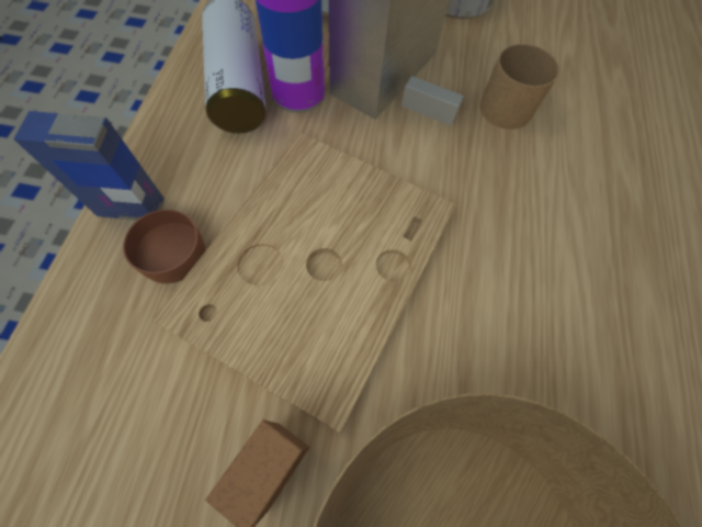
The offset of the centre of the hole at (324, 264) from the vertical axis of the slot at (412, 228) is 0.082 metres.
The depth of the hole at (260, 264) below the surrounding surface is 0.003 metres.
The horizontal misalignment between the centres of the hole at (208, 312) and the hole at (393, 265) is 0.148 metres.
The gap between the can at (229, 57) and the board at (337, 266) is 0.034 metres.
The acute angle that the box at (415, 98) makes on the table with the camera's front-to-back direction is 68 degrees.
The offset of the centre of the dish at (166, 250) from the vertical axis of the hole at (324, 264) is 0.128 metres.
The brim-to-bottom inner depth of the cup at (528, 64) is 0.051 metres.
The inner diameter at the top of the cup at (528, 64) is 0.053 metres.
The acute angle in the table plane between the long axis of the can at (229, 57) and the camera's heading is 15 degrees.
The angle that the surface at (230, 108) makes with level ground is 90 degrees.
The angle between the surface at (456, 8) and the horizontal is 90 degrees.
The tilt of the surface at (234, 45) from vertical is 75 degrees.
